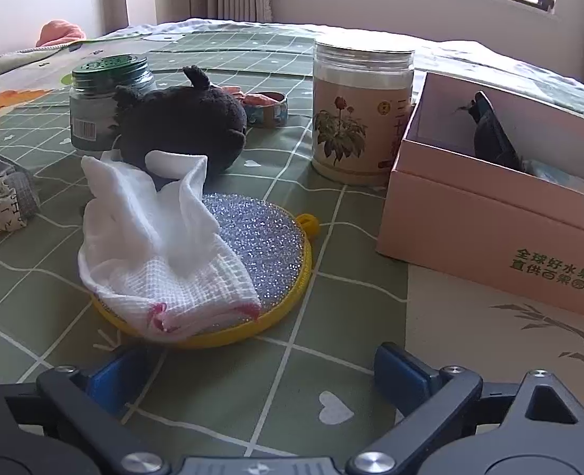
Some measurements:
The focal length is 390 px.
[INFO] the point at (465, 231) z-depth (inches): 7
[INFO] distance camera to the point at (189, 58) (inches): 26
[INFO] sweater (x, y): not in the image
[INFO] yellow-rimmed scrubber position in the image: (280, 241)
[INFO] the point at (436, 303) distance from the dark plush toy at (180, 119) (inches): 7
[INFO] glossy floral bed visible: NO
